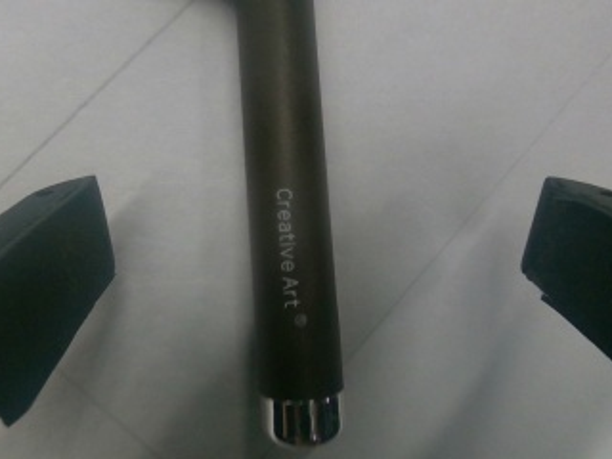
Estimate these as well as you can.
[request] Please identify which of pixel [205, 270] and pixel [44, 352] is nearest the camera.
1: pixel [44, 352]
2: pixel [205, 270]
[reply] 1
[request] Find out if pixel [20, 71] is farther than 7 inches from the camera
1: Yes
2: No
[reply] 2
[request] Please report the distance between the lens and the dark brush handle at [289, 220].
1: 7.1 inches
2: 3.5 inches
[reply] 2
